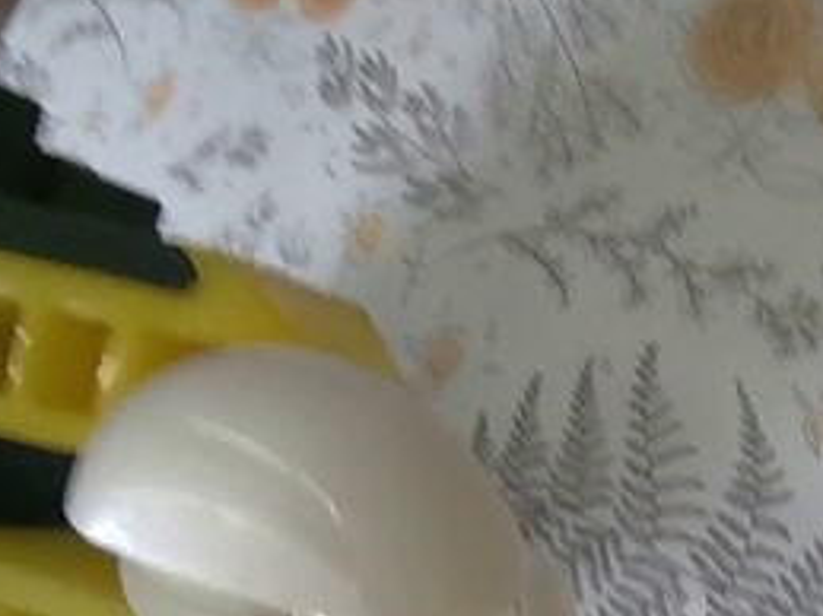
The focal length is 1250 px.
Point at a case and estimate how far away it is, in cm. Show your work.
Pixel: (325, 541)
Opposite edges: (88, 444), (553, 606)
Size in pixels = sqrt((553 - 88)**2 + (606 - 444)**2) = 492 px
Actual size ~ 4.7 cm
Depth = focal length * actual size / size in pixels = 1250 * 4.7 / 492 = 11.9 cm
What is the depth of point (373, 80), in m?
0.426
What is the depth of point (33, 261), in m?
0.137
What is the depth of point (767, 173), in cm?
33.6
